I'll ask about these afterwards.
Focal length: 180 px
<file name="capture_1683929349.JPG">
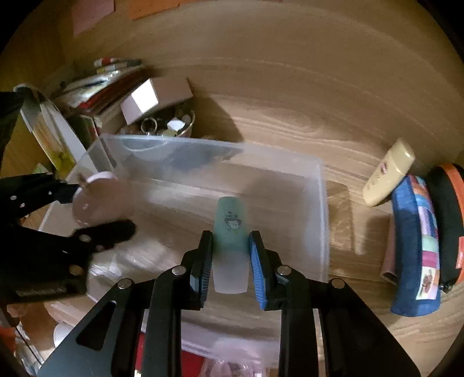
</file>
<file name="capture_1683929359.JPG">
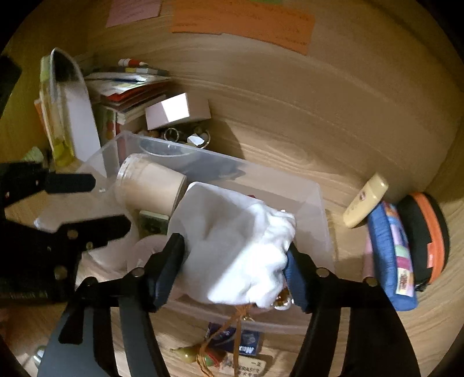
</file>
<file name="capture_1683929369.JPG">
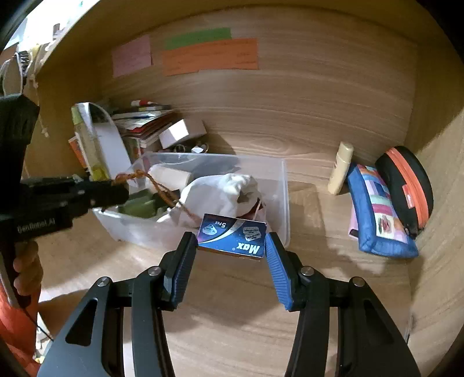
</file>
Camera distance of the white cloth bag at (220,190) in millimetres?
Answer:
about 186 millimeters
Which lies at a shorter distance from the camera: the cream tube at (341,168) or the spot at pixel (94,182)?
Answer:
the spot at pixel (94,182)
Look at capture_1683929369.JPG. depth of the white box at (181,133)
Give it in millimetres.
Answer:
about 312 millimeters
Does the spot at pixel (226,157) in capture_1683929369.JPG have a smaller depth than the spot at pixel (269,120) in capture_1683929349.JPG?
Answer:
no
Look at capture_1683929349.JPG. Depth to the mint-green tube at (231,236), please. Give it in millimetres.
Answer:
about 115 millimeters
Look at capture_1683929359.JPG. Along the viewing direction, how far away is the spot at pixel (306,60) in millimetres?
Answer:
about 170 millimeters
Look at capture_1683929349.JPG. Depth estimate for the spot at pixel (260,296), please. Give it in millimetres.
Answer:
about 72 millimeters
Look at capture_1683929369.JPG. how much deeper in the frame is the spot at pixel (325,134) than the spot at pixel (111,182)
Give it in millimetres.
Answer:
about 145 millimeters
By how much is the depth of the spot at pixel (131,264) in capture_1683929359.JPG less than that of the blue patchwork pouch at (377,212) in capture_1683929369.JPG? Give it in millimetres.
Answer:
49 millimeters
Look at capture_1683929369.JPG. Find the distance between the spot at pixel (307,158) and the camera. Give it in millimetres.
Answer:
about 335 millimeters
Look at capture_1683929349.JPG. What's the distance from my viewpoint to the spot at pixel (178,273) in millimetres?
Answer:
about 75 millimeters
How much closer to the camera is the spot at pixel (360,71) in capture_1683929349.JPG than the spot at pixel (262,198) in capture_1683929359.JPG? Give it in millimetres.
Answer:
103 millimeters
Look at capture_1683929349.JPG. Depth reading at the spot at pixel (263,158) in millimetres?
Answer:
about 157 millimeters
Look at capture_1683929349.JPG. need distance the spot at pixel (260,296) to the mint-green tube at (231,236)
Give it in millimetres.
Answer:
about 48 millimeters
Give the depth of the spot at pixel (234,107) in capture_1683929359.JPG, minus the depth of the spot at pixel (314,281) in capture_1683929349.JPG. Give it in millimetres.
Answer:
176 millimeters
